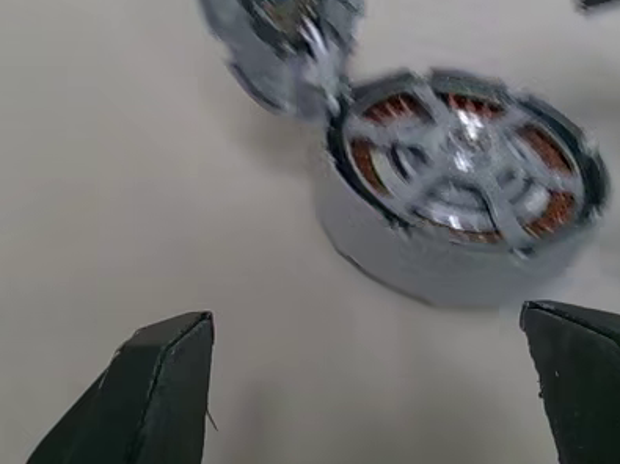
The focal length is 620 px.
Question: Give me the range from the camera to the surface at x=390, y=140.
A. 0.106 metres
B. 0.334 metres
C. 0.188 metres
D. 0.594 metres
Answer: C. 0.188 metres

Question: From the camera's viewpoint, is the surface at x=259, y=210 closer in than the surface at x=270, y=397?
A. No
B. Yes
Answer: A. No

Question: Depth estimate for the surface at x=253, y=427, please.
A. 0.239 metres
B. 0.141 metres
Answer: B. 0.141 metres

Question: Need depth of the surface at x=322, y=425 from the camera.
A. 0.143 metres
B. 0.042 metres
C. 0.265 metres
D. 0.077 metres
Answer: A. 0.143 metres

Question: what is distance between the surface at x=390, y=140 and the surface at x=259, y=210
A. 0.045 metres
B. 0.073 metres
Answer: A. 0.045 metres

